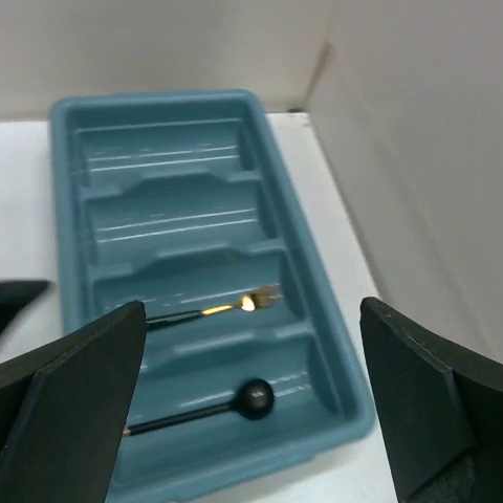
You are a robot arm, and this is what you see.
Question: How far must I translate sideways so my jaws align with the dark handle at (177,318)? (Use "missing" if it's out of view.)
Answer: Left: 107mm.

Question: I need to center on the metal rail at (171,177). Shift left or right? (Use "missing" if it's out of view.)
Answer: missing

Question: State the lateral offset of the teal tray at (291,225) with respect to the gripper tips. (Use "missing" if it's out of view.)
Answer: Right: 39mm.

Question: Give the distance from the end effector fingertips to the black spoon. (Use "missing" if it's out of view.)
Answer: 361mm.

